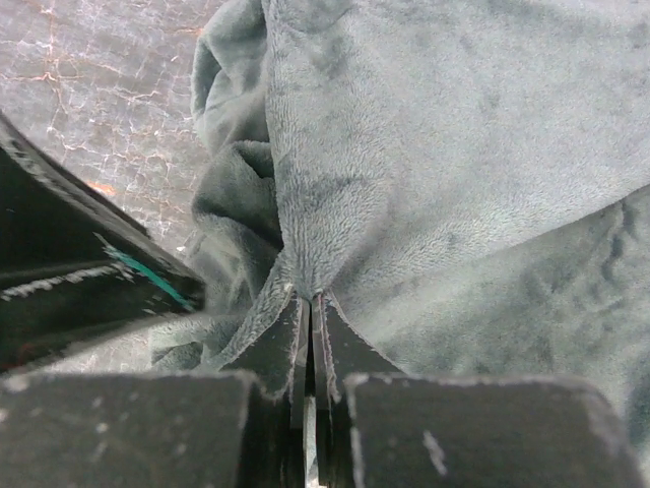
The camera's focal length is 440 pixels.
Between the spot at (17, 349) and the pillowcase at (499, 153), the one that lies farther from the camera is the pillowcase at (499, 153).
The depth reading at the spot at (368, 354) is 8.8 cm.
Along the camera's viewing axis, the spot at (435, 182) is 23.2 cm out.
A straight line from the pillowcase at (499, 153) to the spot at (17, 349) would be 23.9 cm long.
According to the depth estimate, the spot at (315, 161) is 20.1 cm from the camera.
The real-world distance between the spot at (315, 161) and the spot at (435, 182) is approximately 7.0 cm.
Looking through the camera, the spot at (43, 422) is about 3.1 cm away.
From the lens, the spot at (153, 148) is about 38.0 cm away.
